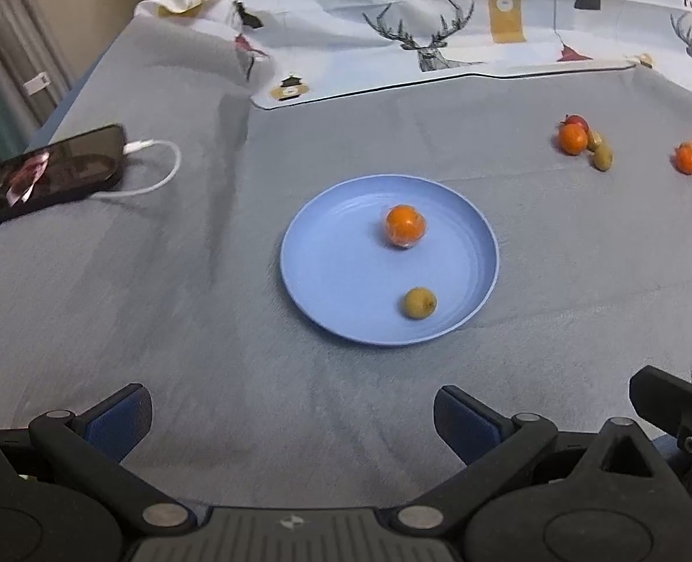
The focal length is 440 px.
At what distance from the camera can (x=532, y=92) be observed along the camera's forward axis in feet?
1.814

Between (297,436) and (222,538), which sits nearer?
(222,538)

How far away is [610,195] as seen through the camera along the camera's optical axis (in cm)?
43.3

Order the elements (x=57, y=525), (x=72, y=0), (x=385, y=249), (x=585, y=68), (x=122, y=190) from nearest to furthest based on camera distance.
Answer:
(x=57, y=525) → (x=122, y=190) → (x=385, y=249) → (x=585, y=68) → (x=72, y=0)

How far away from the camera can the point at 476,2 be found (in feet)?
1.927

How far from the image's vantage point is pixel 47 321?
22.0 centimetres

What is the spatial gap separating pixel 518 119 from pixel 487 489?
0.557m

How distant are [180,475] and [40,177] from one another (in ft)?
0.819

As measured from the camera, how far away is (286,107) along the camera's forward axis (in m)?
0.586

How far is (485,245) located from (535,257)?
0.058 meters

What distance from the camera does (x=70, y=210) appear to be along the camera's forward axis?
0.267m

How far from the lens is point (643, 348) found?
1.068ft

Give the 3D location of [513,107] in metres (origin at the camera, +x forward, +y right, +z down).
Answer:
(0.535, 0.235, -0.235)

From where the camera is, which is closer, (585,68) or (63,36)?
(585,68)

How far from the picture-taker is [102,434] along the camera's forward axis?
0.096 m

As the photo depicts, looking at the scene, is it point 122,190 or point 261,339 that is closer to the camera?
point 122,190

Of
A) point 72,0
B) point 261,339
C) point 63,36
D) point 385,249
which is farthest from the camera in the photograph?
point 63,36

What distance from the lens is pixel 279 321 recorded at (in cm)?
37.1

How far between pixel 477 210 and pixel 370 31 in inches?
16.21

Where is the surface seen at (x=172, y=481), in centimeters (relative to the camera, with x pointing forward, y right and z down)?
(23.7, -10.6, 12.7)

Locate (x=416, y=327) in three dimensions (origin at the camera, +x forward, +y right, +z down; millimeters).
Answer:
(359, 59, 38)

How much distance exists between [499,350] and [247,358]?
0.210m

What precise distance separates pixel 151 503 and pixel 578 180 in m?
0.522
